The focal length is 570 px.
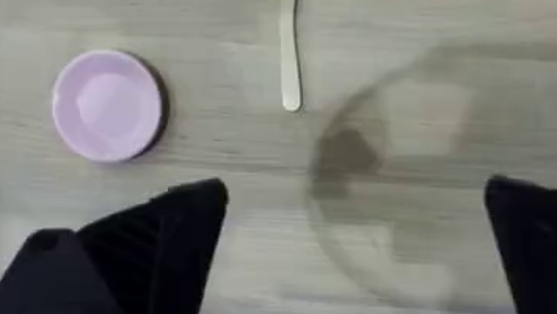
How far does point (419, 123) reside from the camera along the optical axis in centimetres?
38.9

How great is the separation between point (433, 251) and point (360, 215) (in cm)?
5.8

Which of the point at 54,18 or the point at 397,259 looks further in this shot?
the point at 54,18

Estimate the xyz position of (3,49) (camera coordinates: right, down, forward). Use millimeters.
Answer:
(-197, -78, 443)

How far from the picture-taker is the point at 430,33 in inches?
15.04

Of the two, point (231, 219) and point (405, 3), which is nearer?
point (405, 3)

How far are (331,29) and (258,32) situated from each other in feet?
0.170

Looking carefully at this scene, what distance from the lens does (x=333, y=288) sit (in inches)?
16.17

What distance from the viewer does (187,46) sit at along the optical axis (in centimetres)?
41.6

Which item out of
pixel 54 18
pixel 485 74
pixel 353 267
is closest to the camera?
pixel 485 74

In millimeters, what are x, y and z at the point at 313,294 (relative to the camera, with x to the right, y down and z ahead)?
(25, 99, 414)

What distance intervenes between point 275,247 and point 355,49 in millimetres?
152

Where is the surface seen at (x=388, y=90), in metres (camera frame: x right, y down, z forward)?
(0.076, -0.046, 0.391)

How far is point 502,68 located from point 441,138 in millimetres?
63

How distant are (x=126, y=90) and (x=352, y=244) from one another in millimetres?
193

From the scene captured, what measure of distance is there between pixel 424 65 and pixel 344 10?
6.7 cm

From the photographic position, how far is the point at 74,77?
42.6 cm

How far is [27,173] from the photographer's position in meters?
0.448

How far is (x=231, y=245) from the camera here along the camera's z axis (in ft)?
1.386

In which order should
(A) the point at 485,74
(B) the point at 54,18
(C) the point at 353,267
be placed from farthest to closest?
(B) the point at 54,18 > (C) the point at 353,267 > (A) the point at 485,74

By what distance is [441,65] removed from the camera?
382mm

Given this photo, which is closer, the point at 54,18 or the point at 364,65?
the point at 364,65

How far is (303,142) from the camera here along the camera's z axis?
40.6 cm
